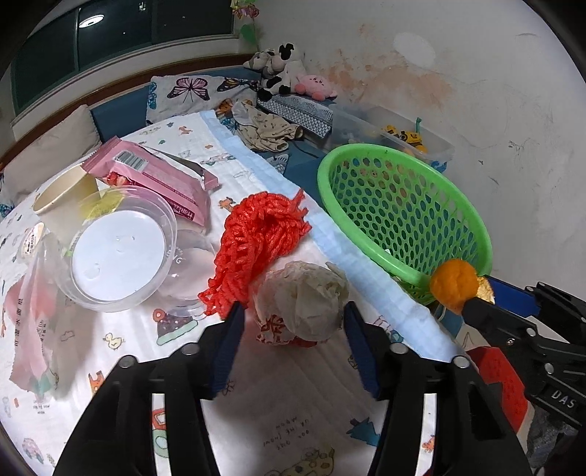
Identify the one closer to the camera: the spot at pixel (198, 133) or the spot at pixel (102, 296).
The spot at pixel (102, 296)

How far is the spot at pixel (198, 133) located from the spot at pixel (446, 256) in millimeters?
484 millimetres

How far does the spot at pixel (237, 365) lie from the point of view of this shot in millimeters?
129 millimetres

How much distance separates the camera from the spot at pixel (314, 113) in millimeters?
894 millimetres

What's the range from the camera to the spot at pixel (446, 256) in millimeters?
316 millimetres

